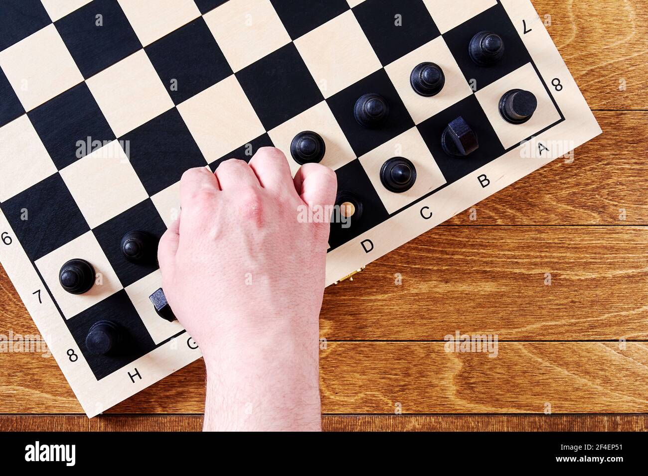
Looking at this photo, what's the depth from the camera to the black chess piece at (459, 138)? Approximately 15.1 in
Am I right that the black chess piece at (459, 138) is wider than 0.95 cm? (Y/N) Y
